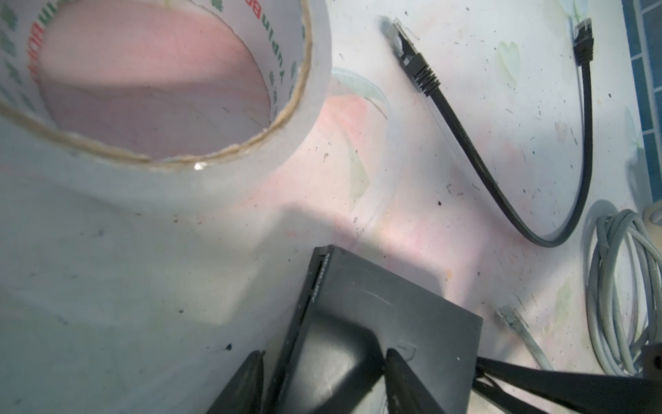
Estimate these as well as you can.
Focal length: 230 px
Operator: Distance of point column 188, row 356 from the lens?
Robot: Approx. 0.089 m.
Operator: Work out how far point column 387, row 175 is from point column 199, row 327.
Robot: Approx. 0.118 m.
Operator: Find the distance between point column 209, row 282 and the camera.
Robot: Approx. 0.094 m.
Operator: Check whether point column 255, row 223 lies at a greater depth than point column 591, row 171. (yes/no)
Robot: No.
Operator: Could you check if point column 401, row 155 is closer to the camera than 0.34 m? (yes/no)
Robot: Yes.
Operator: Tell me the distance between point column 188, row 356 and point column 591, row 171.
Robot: Approx. 0.401 m.
